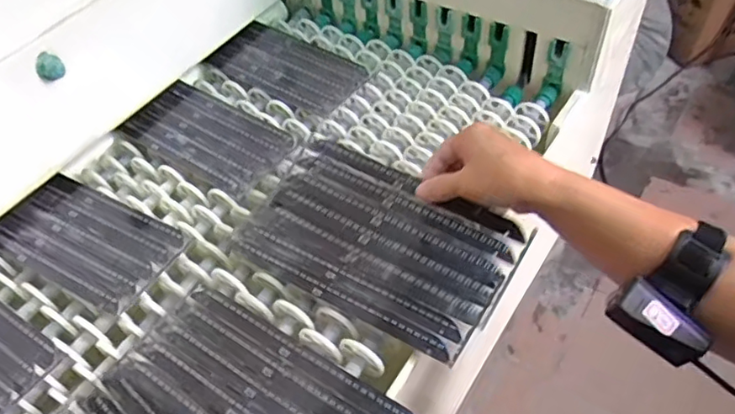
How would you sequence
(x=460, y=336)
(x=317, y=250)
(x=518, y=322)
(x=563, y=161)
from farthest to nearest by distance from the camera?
(x=518, y=322) → (x=563, y=161) → (x=317, y=250) → (x=460, y=336)

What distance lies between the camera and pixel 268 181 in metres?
0.601

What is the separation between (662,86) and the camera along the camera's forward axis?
6.415 feet

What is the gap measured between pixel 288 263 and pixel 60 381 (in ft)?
0.663

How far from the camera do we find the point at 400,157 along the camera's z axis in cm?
61.9

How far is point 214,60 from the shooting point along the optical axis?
73.6cm

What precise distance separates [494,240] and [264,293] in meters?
0.207

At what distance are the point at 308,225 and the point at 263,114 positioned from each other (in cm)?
18.9

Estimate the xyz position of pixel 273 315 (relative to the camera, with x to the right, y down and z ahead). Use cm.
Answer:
(-8.1, 9.4, 50.6)

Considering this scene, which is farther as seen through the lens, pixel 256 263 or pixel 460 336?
pixel 256 263

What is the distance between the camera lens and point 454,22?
2.296 ft

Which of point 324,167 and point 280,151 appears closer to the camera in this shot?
point 324,167

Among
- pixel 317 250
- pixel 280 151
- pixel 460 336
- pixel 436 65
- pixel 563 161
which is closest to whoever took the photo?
pixel 460 336

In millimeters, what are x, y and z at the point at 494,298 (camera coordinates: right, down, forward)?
(105, 76, 478)

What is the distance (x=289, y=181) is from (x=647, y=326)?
1.114 ft

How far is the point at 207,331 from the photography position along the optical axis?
0.476 m

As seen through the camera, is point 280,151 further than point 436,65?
No

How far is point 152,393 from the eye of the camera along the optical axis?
0.443m

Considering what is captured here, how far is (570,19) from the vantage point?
62.1 cm

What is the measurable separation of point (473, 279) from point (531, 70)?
0.320 metres

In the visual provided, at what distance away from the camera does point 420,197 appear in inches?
20.38

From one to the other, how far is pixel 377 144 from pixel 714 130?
1.599m

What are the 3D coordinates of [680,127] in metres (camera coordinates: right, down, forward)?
(0.957, -0.241, 1.780)
